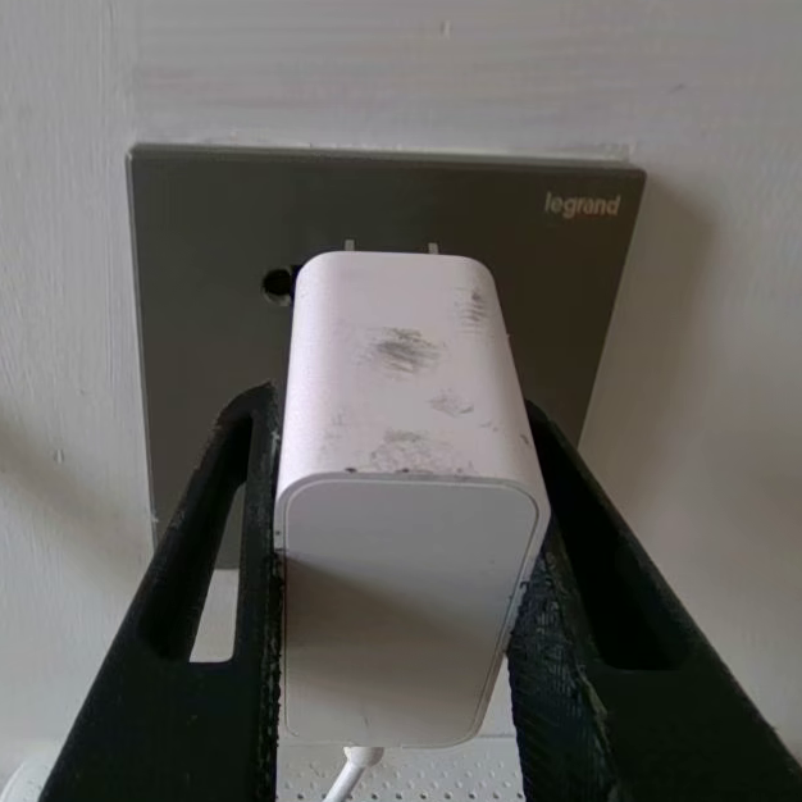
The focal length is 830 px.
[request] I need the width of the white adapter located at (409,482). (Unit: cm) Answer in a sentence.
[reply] It measures about 3.1 cm.
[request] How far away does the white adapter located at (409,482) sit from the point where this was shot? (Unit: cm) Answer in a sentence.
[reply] I'd estimate 9.3 cm.
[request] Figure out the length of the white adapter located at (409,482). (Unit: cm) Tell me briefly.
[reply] Probably 7.3 cm.
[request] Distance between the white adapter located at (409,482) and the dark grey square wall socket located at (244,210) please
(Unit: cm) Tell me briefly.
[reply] Somewhere around 6.9 cm.
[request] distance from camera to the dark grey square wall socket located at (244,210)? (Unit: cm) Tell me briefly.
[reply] Maybe 14.1 cm.
